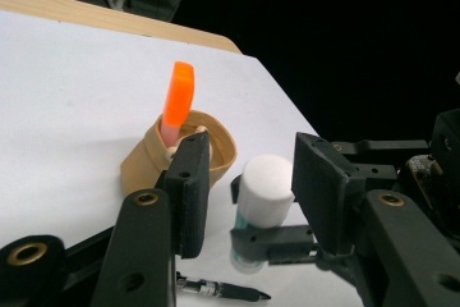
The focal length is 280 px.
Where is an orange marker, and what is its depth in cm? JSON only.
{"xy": [182, 79], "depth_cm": 18.1}
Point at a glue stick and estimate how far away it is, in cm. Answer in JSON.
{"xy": [265, 201], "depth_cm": 14.2}
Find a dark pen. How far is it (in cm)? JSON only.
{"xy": [216, 289], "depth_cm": 23.2}
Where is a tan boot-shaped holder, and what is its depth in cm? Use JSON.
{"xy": [147, 163], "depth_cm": 21.7}
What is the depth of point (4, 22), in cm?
29.9
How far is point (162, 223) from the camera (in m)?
0.061
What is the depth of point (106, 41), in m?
0.372
